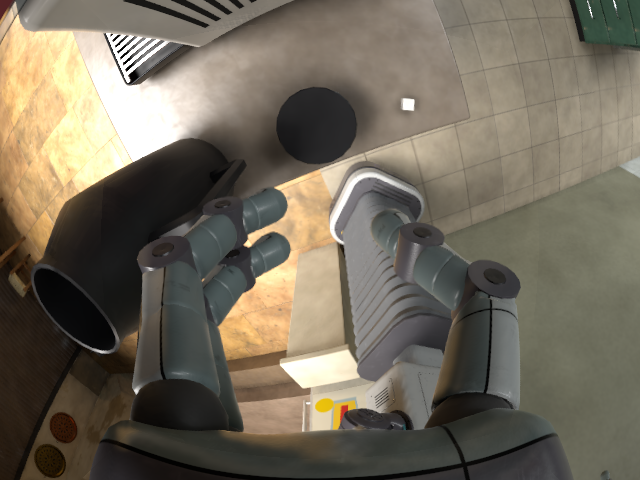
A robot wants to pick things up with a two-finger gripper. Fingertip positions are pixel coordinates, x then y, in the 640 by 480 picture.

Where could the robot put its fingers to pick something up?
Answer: [[392, 103], [420, 105]]

